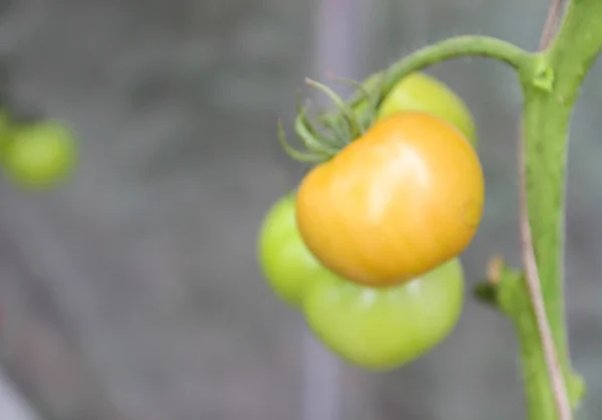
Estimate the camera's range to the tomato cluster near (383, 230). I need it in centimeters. 31.2 centimeters
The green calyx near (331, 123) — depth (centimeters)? 33.5 centimeters
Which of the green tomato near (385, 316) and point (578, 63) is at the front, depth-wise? point (578, 63)
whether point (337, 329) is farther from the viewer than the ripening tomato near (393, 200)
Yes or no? yes
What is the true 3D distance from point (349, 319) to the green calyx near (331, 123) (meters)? 0.073 meters
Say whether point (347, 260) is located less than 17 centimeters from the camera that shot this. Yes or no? no
